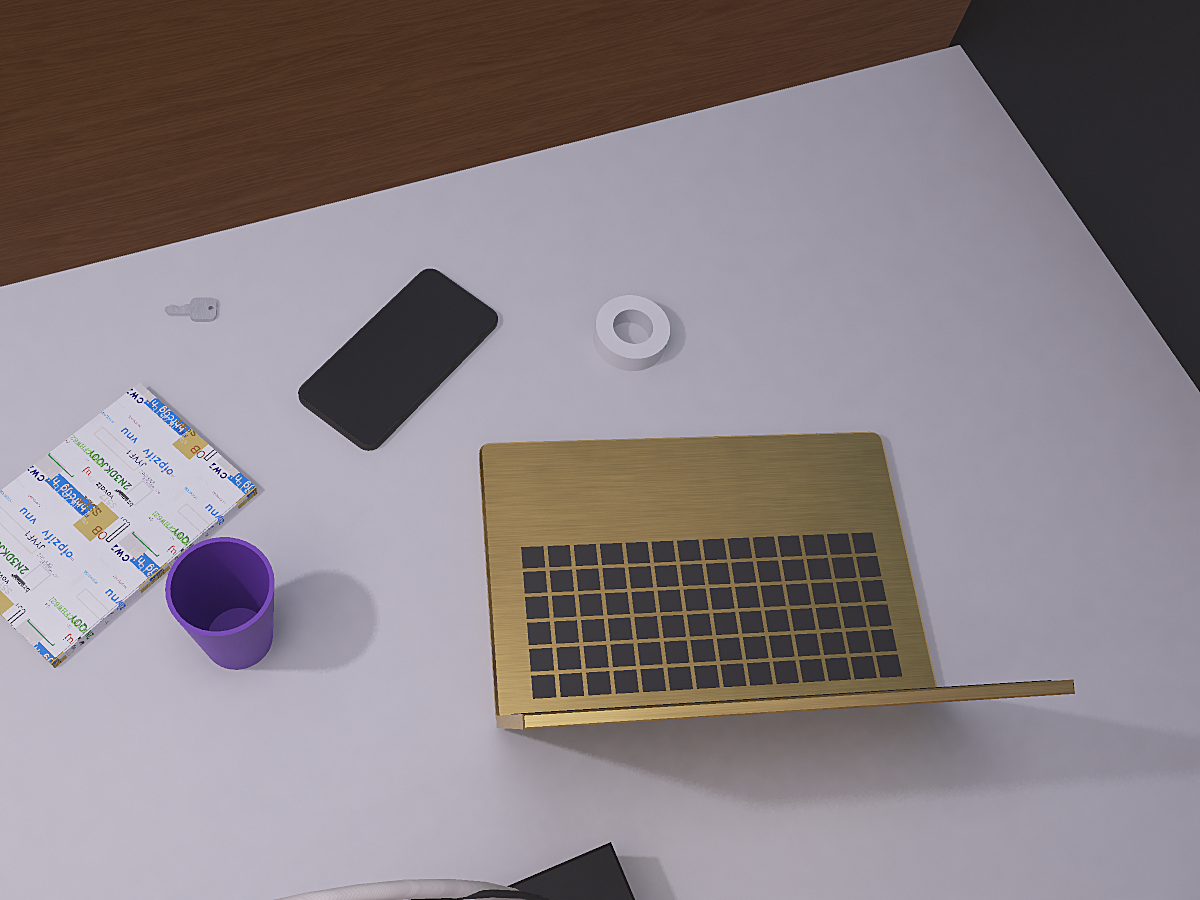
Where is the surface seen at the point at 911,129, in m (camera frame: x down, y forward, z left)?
(-0.291, 1.182, -0.282)

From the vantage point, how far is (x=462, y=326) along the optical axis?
1015 millimetres

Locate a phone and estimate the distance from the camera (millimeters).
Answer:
(398, 359), 994 millimeters

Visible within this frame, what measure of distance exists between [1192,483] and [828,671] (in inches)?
14.28

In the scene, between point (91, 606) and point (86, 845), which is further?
point (91, 606)

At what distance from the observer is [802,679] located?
913 mm

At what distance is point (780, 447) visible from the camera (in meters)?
1.00

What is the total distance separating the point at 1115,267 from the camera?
113.6cm

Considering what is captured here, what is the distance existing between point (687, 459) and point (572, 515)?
0.10 metres

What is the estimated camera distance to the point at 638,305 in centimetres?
103.2

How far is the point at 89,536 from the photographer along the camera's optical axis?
0.90 metres

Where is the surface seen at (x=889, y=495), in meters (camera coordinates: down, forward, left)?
(0.035, 0.990, -0.220)

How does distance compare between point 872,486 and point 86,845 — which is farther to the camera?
point 872,486

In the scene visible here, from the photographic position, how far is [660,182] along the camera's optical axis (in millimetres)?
1117

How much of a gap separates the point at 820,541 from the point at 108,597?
503 mm

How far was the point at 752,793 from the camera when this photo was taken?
2.901 feet

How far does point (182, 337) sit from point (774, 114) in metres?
0.55

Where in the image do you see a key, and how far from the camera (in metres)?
(196, 309), 0.997 metres

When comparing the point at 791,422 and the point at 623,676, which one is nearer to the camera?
the point at 623,676
